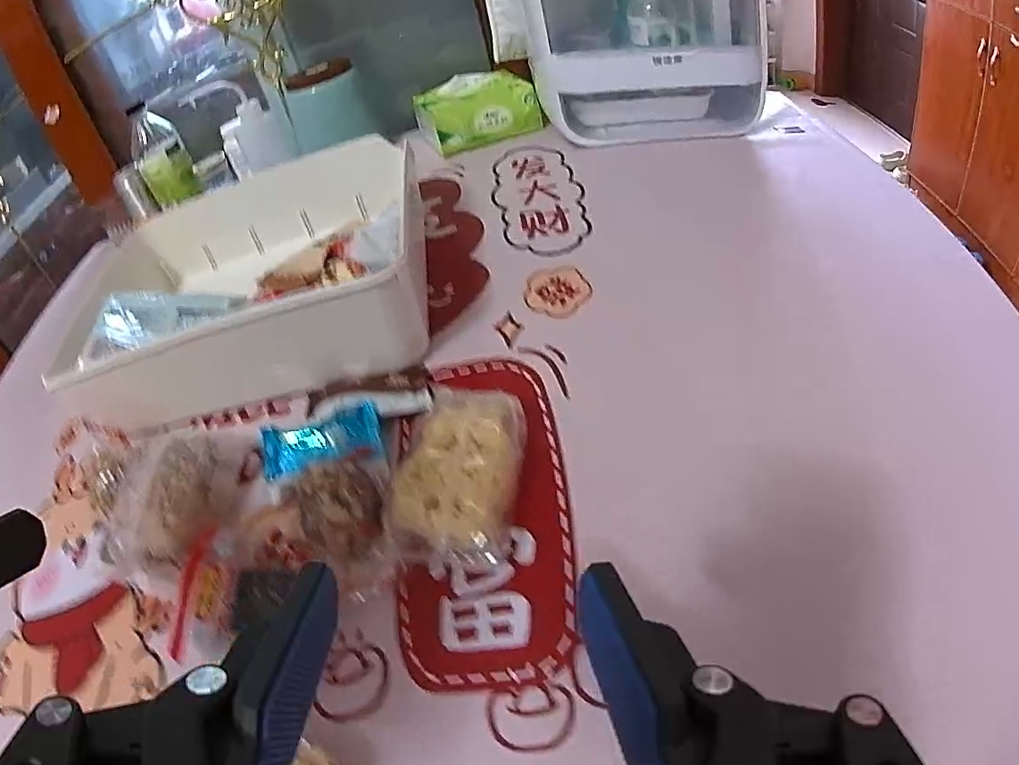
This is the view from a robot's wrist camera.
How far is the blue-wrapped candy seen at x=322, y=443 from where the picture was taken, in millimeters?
The blue-wrapped candy seen at x=322, y=443 sits about 313 millimeters away.
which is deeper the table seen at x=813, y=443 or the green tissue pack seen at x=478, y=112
The green tissue pack is more distant.
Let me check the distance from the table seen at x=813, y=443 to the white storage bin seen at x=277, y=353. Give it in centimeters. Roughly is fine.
Straight line: 34 centimeters.
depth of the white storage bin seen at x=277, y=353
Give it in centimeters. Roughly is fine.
Somewhere near 34 centimeters.
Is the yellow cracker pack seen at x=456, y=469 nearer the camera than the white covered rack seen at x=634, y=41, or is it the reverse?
The yellow cracker pack, by the look of it.
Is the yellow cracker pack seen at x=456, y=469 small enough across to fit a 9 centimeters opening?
yes
